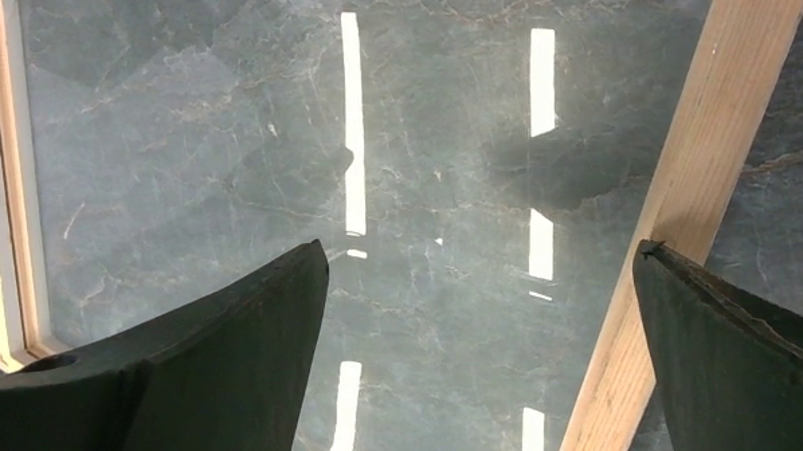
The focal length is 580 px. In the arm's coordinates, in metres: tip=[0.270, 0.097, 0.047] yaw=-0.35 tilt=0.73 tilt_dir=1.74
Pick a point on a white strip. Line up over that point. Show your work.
White strip: pixel (352, 50)
Spot straight below the gripper: (534, 210)
Gap right in the image ≈ -0.066 m
Gap up in the image ≈ 0.050 m
Image right, in the arm's axes = (cos(yaw), sin(yaw)) = (cos(-0.35), sin(-0.35)) = (0.939, -0.343)
Image up, in the arm's axes = (-sin(yaw), cos(yaw)) = (0.343, 0.939)
Move = gap right × image right + gap up × image up = -0.066 × (0.939, -0.343) + 0.050 × (0.343, 0.939) = (-0.045, 0.070) m
Goal = tip + move = (0.270, 0.097) + (-0.045, 0.070) = (0.225, 0.167) m
Distance to move = √((-0.045)² + 0.070²) = 0.083 m
Lined up to begin with (within 0.02 m)? 0.083 ≥ 0.02, so no
